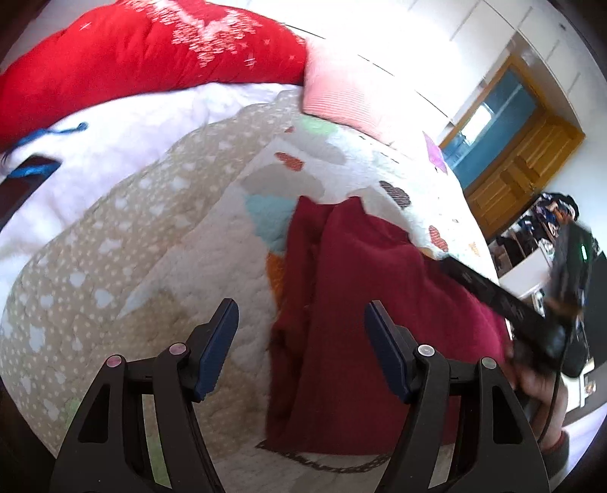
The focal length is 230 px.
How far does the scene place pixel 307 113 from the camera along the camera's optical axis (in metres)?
0.45

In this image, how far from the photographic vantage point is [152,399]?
0.10 meters

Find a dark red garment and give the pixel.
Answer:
[360,311]

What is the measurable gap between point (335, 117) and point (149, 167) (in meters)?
0.42

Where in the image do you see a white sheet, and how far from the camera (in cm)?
(114,133), 21.0 cm

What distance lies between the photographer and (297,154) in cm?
34.4

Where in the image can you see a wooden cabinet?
(524,159)

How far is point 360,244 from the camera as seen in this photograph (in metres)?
0.22

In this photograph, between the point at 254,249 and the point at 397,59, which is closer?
the point at 254,249

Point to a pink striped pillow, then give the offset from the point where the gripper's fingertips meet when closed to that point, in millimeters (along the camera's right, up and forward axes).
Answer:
(342, 95), offset (94, 381, 312)

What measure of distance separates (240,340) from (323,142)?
0.38 meters

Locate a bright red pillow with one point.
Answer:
(133,57)

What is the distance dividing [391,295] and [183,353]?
0.19m

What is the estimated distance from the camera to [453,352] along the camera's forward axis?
20.6 cm

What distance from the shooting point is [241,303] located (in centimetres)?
16.8

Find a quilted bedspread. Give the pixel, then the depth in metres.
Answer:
[159, 243], 0.163 metres

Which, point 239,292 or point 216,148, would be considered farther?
point 216,148

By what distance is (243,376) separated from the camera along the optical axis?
0.456ft

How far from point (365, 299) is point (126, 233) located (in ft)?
0.69

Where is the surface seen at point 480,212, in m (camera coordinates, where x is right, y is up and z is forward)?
(2.270, 0.456, 2.292)

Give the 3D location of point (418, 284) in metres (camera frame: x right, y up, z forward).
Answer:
(0.133, -0.040, 0.239)

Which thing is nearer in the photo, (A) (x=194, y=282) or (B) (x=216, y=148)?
(A) (x=194, y=282)

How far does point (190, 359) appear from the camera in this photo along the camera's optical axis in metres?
0.07
